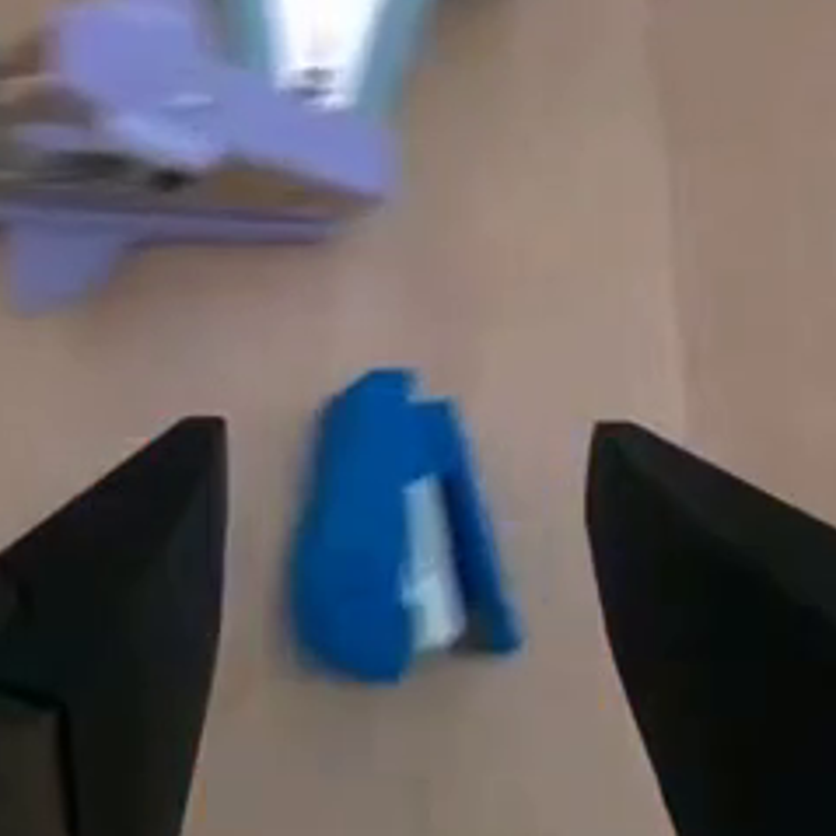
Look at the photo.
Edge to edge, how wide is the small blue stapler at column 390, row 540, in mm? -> About 26 mm.
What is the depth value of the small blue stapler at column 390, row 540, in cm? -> About 14.2 cm.
